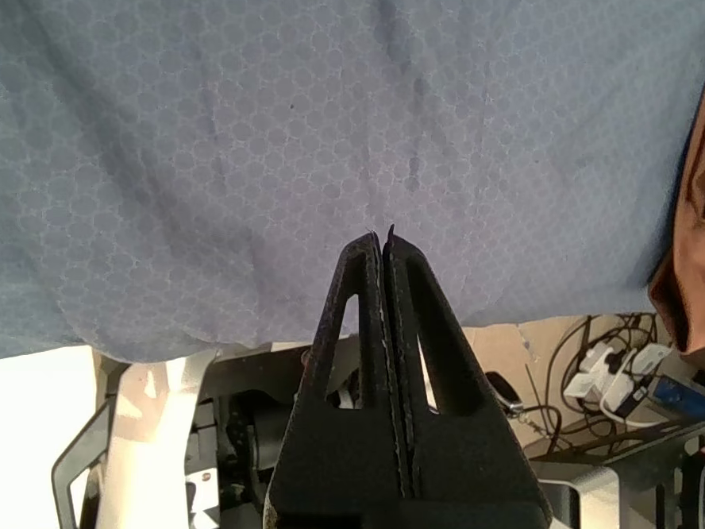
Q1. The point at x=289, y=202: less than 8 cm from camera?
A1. no

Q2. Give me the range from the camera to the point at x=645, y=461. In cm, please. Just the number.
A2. 51.7

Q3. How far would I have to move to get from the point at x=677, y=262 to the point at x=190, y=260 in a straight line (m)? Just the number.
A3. 0.281

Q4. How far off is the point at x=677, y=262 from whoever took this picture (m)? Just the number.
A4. 0.311

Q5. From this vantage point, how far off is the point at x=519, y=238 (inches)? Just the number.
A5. 10.5

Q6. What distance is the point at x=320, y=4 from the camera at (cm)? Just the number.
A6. 18.1

